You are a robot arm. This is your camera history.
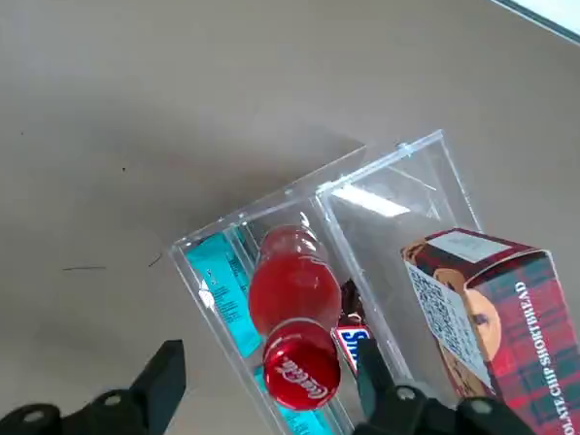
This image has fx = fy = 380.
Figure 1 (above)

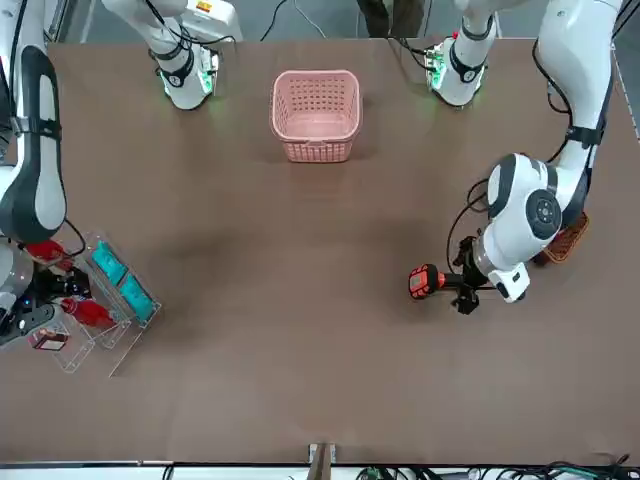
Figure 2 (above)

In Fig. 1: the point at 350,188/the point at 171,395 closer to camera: point at 171,395
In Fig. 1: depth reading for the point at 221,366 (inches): 16.0
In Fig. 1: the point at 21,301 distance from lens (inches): 15.4
